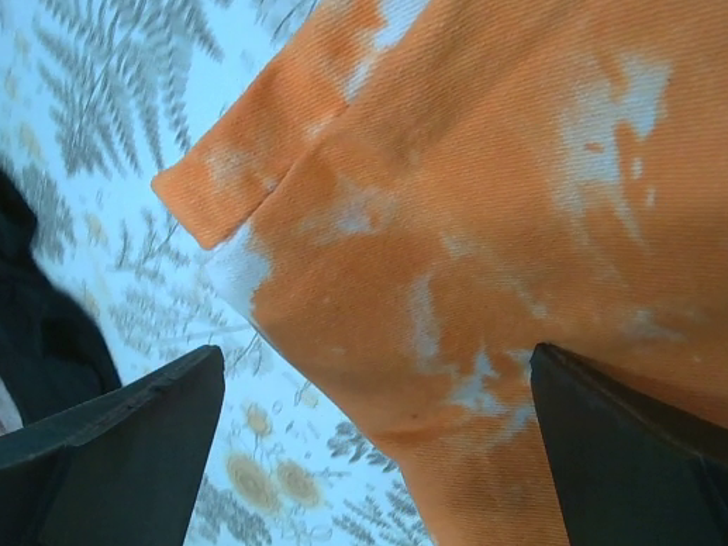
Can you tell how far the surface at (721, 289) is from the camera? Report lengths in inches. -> About 4.5in
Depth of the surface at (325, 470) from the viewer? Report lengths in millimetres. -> About 260mm
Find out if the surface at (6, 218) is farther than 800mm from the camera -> No
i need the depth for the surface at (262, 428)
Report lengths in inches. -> About 10.9in
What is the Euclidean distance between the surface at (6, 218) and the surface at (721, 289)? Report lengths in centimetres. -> About 35.5cm
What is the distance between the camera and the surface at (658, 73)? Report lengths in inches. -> About 4.4in
